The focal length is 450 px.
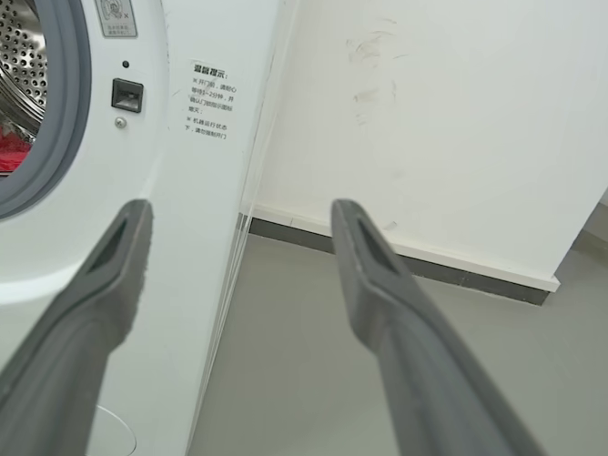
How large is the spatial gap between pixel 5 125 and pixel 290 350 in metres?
0.618

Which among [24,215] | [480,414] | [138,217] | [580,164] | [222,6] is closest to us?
[480,414]

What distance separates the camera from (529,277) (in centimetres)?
106.3

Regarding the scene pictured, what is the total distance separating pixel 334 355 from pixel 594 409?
468 mm

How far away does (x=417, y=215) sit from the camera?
1021mm

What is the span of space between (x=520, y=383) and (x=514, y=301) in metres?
0.257

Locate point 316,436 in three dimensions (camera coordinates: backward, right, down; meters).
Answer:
(-0.686, 0.015, 0.301)

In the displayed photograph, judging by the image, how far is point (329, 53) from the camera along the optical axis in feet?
2.812

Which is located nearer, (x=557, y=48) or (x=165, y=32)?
(x=165, y=32)

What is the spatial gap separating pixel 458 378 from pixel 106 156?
32.7cm

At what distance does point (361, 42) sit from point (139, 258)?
846 mm

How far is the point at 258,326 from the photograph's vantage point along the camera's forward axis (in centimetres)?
83.2

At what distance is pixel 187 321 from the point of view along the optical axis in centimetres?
39.7

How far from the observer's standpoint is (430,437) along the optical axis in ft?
0.225

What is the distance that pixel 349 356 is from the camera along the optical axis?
831 millimetres

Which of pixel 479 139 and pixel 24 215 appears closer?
pixel 24 215

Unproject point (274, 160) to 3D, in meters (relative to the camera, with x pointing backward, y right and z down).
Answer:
(-0.973, -0.066, -0.148)

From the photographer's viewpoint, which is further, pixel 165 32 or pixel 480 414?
pixel 165 32

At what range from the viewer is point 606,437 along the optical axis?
0.830m

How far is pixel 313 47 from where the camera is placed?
852 mm

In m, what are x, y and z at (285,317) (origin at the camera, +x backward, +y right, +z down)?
(-0.870, -0.038, 0.167)

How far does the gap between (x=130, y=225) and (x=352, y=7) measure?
32.85 inches

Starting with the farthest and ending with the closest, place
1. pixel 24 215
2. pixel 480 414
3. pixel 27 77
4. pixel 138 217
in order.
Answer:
pixel 27 77 > pixel 24 215 > pixel 138 217 > pixel 480 414
